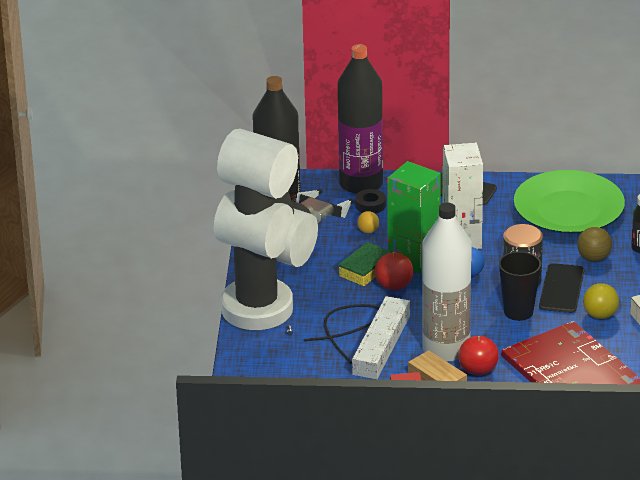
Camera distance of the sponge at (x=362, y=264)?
Its depth is about 5.38m.
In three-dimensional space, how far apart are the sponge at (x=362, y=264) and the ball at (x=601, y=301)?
roughly 0.47m
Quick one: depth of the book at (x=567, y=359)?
The camera is 5.15m from the book at (x=567, y=359).
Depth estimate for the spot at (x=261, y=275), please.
The depth is 5.22m.
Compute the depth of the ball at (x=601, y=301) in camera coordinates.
Around 5.23m.
